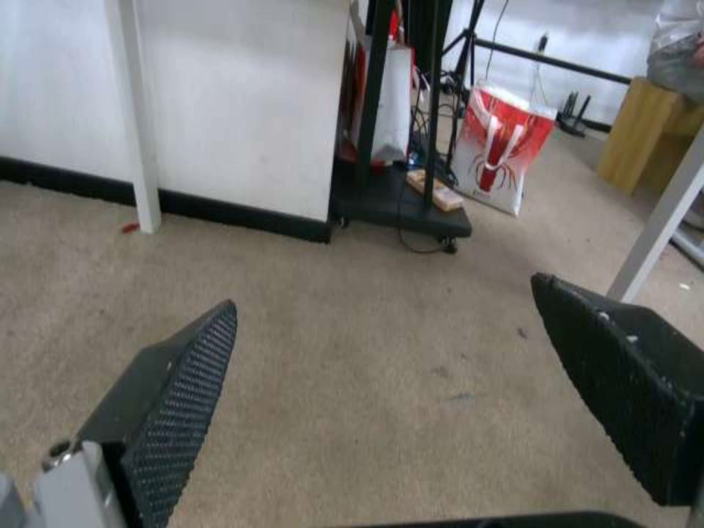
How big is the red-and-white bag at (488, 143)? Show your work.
Physical size ≈ 25.1 cm
Opposite edges: (460, 132), (530, 161)
Apparent size = √((530 - 460)² + (161 - 132)²) = 76 px
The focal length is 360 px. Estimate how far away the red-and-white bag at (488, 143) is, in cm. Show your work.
Depth = focal length · physical size / apparent size = 360 · 25.1 / 76 = 118.9 cm
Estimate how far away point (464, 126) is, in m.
1.283
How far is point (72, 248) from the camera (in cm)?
75.5
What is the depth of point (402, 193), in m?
1.065
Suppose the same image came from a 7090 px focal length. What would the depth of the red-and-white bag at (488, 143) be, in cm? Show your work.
Depth = focal length · physical size / apparent size = 7090 · 25.1 / 76 = 2341.6 cm
